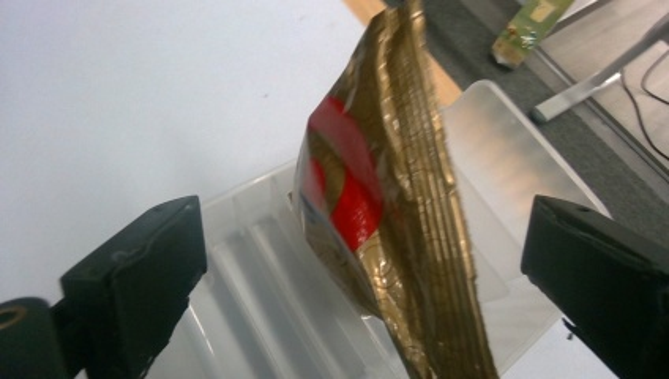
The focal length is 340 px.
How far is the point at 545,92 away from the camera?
1271 mm

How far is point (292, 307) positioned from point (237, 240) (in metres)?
0.059

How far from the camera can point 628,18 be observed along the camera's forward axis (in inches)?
56.08

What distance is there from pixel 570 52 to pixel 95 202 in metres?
1.588

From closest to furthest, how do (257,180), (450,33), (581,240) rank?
1. (581,240)
2. (257,180)
3. (450,33)

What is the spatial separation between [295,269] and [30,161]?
19.7 cm

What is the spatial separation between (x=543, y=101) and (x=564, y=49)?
9.51 inches

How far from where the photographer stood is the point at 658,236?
1.060 metres

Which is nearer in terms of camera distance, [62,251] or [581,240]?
[581,240]

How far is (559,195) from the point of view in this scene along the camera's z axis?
207 mm

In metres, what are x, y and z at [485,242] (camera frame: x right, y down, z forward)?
(0.122, 0.043, 0.277)

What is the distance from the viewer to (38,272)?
0.689 feet

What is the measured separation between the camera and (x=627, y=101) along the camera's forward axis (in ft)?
4.059

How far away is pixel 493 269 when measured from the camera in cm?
26.9

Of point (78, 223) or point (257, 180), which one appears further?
point (78, 223)

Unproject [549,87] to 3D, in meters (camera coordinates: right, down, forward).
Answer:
(0.814, -0.382, 1.283)

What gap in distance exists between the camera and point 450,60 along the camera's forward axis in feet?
4.115
